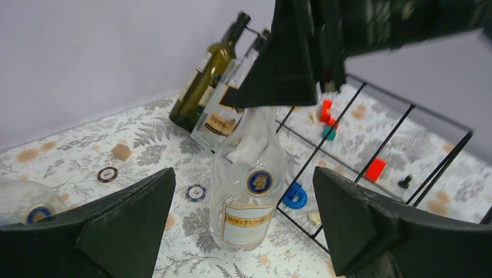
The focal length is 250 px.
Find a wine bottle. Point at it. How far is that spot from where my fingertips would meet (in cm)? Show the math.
Where the fingertips would meet: pixel (243, 173), depth ~ 14.9 cm
Wine bottle: pixel (221, 52), depth ~ 55.0 cm
Forward = object depth - fingertip depth = 55.0 - 14.9 = 40.1 cm
Right of the fingertips ~ -5.5 cm
Down from the fingertips ~ -21.6 cm
Distance = sqrt(forward**2 + right**2 + down**2) = sqrt(40.1**2 + (-5.5)**2 + (-21.6)**2) = 45.9 cm
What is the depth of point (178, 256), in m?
0.41
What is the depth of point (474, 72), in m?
0.57
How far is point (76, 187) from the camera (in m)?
0.49
